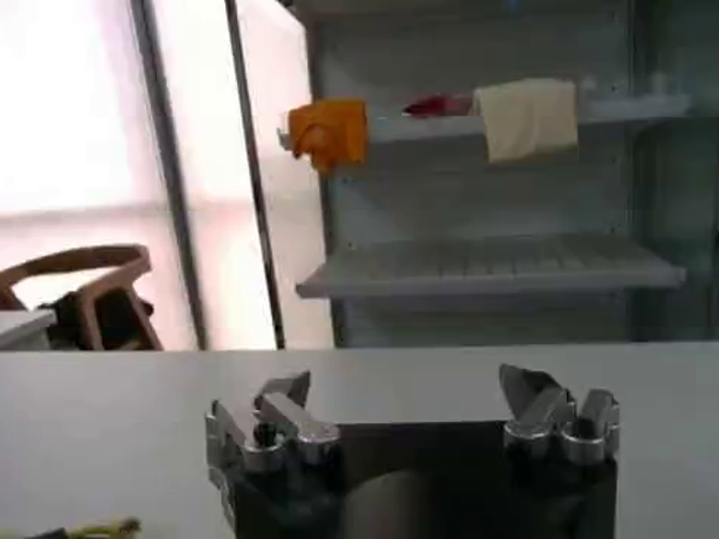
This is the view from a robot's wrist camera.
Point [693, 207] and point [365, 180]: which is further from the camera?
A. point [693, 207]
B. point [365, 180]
B
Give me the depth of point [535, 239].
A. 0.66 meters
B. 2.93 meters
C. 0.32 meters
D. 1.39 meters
D
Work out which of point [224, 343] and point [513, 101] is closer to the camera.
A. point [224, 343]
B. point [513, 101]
B
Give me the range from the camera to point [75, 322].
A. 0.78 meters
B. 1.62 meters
B
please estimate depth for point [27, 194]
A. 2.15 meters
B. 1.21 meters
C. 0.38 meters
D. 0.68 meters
A
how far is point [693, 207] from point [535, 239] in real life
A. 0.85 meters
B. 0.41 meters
B
